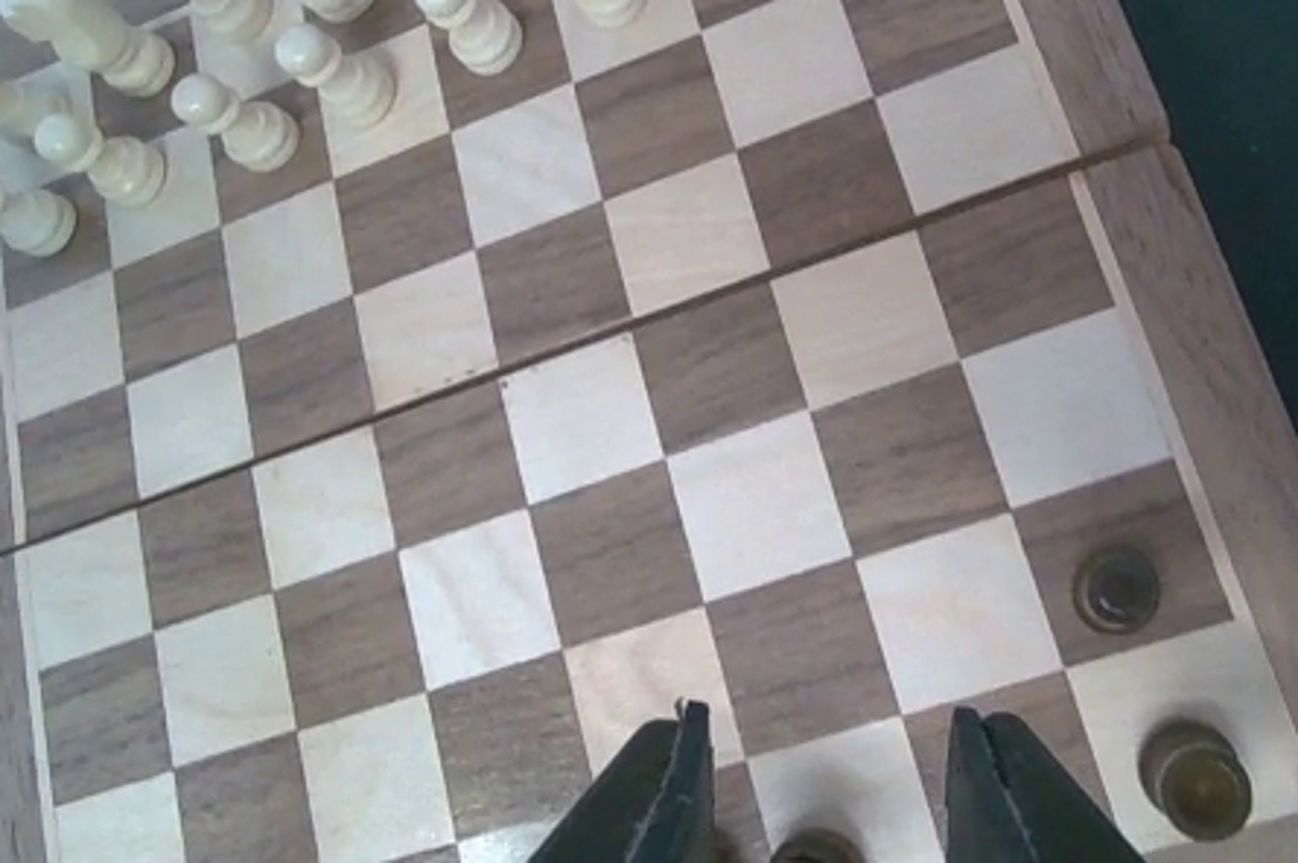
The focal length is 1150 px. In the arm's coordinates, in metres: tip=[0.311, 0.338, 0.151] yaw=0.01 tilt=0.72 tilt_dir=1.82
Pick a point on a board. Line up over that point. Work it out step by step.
Board: at (649, 374)
Spot straight below the gripper: (956, 713)
Error right in the picture ≈ -0.060 m
Error up in the picture ≈ 0.066 m
Picture right, in the arm's axes = (cos(yaw), sin(yaw)) = (cos(0.01), sin(0.01)) = (1.000, 0.010)
Picture up, in the arm's axes = (-sin(yaw), cos(yaw)) = (-0.010, 1.000)
Move = error right × picture right + error up × picture up = -0.060 × (1.000, 0.010) + 0.066 × (-0.010, 1.000) = (-0.061, 0.065) m
Target = tip + move = (0.311, 0.338) + (-0.061, 0.065) = (0.250, 0.403) m
Distance to move = √((-0.061)² + 0.065²) = 0.089 m
Lined up before the move (within 0.02 m)? 0.089 ≥ 0.02, so no
